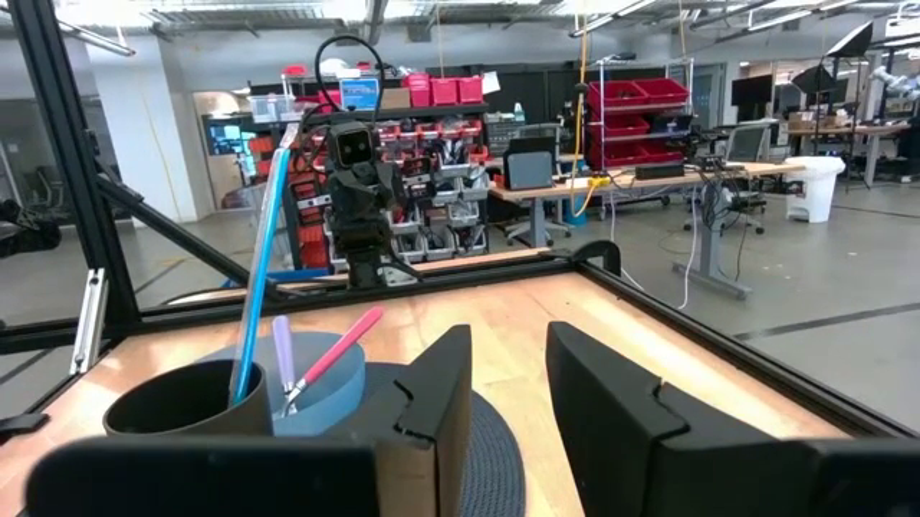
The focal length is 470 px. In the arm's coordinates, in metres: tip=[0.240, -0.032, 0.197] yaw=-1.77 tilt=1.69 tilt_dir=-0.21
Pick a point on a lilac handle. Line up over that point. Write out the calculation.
Lilac handle: pixel (279, 325)
Spot straight below the gripper: below the image
Offset right in the image ≈ -0.208 m
Offset up in the image ≈ 0.341 m
Image right, in the arm's axes = (cos(yaw), sin(yaw)) = (cos(-1.77), sin(-1.77)) = (-0.198, -0.980)
Image up, in the arm's axes = (-sin(yaw), cos(yaw)) = (0.980, -0.198)
Move = offset right * image right + offset up * image up = -0.208 * (-0.198, -0.980) + 0.341 * (0.980, -0.198) = (0.375, 0.136) m
New position = tip + move = (0.240, -0.032) + (0.375, 0.136) = (0.615, 0.104) m
Length of the move = sqrt(0.375^2 + 0.136^2) = 0.399 m
Lined up already (within 0.02 m)? 0.399 >= 0.02, so no
